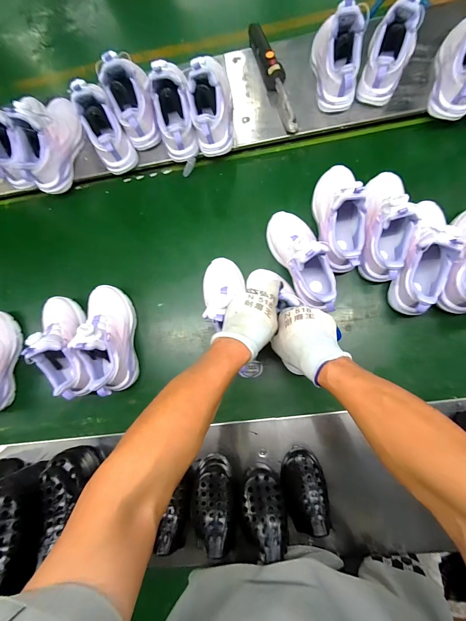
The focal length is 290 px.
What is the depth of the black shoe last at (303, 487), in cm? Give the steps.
Edge pixels: (295, 447), (316, 538)
Actual span across the line of sight ≈ 15.5 cm
Span in the image = sqrt((316 - 295)^2 + (538 - 447)^2) = 93 px
Depth = focal length * actual span / span in the image = 290 * 15.5 / 93 = 48.3 cm
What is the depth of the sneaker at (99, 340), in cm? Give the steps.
Edge pixels: (98, 285), (105, 396)
Actual span across the line of sight ≈ 21.7 cm
Span in the image = sqrt((105 - 98)^2 + (396 - 285)^2) = 111 px
Depth = focal length * actual span / span in the image = 290 * 21.7 / 111 = 56.7 cm
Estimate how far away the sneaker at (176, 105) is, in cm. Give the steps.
Edge pixels: (163, 60), (182, 162)
Actual span across the line of sight ≈ 20.7 cm
Span in the image = sqrt((182 - 163)^2 + (162 - 60)^2) = 104 px
Depth = focal length * actual span / span in the image = 290 * 20.7 / 104 = 57.7 cm
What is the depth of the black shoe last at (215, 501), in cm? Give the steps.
Edge pixels: (217, 453), (210, 560)
Actual span across the line of sight ≈ 17.7 cm
Span in the image = sqrt((217 - 210)^2 + (560 - 453)^2) = 107 px
Depth = focal length * actual span / span in the image = 290 * 17.7 / 107 = 48.0 cm
